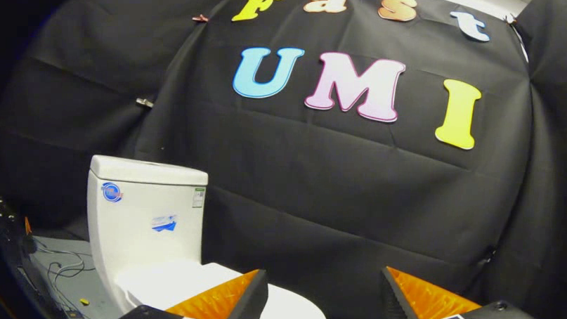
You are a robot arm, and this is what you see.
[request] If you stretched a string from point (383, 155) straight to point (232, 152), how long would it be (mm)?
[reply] 595mm.
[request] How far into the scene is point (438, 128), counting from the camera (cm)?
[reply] 69.6cm.
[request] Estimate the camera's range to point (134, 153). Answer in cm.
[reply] 113.9cm.
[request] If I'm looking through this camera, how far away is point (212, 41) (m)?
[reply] 1.256m.
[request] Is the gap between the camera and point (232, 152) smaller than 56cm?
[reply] No.
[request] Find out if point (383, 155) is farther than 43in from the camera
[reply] No.
